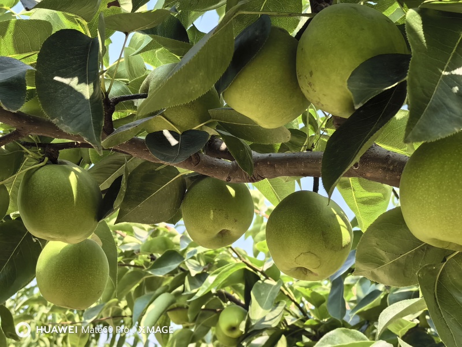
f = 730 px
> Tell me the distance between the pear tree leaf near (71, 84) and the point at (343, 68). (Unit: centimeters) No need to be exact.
21 cm
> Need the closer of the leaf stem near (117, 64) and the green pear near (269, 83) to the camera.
The green pear
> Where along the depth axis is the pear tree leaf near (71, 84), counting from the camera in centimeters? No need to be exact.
56 cm
